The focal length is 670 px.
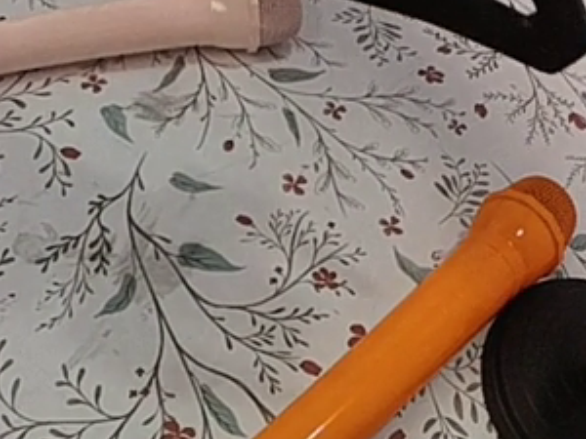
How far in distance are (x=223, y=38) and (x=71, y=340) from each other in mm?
196

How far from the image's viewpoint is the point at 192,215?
326mm

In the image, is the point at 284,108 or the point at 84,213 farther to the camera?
the point at 284,108

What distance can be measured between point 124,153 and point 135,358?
4.60 inches

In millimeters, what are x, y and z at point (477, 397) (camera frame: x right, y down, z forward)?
(86, 81, 293)

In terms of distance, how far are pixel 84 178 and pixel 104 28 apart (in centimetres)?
9.4

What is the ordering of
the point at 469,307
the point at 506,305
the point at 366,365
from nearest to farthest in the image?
the point at 366,365 < the point at 469,307 < the point at 506,305

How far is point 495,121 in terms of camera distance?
0.402 m

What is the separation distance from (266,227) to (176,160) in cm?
6.1

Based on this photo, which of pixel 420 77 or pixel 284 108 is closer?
pixel 284 108

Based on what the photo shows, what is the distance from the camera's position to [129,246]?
0.310 m

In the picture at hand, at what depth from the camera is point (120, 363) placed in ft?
0.906

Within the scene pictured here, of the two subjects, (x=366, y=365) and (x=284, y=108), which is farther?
(x=284, y=108)

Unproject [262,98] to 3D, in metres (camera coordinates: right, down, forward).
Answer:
(-0.017, -0.070, 0.381)

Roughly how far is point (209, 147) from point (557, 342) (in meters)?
0.203

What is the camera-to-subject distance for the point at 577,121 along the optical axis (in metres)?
0.418

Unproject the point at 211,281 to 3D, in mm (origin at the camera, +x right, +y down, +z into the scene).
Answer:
(-38, 29, 307)

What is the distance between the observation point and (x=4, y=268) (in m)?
0.293

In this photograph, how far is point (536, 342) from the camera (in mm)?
293

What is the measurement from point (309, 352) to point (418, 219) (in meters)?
0.099

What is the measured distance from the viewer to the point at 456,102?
406 millimetres

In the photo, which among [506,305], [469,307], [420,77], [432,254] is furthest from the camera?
[420,77]

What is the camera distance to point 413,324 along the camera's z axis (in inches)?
10.75
